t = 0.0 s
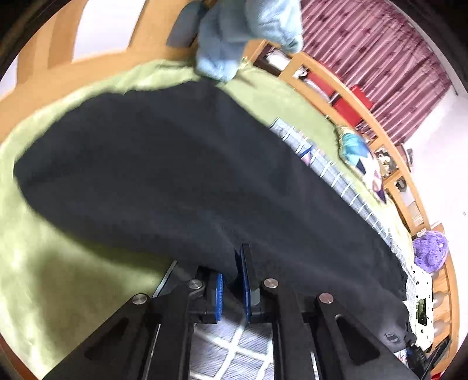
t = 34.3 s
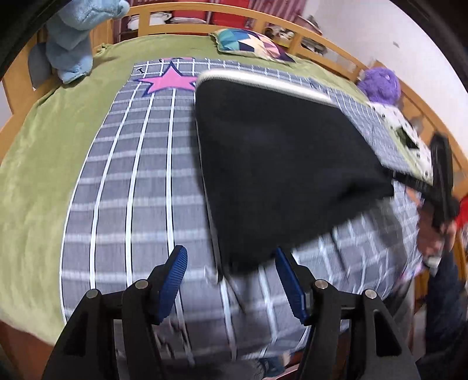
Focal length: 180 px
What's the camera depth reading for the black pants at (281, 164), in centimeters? 18.2
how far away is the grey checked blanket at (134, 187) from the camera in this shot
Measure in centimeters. 17.7
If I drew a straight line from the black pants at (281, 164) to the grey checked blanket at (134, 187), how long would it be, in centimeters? 15.9
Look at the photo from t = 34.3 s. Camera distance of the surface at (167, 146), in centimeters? 21.8
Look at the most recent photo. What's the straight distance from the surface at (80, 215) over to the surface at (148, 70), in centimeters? 40.4
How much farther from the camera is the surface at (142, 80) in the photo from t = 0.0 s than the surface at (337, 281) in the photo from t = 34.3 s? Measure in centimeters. 7.9
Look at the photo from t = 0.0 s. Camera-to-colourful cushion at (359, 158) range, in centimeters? 57.1
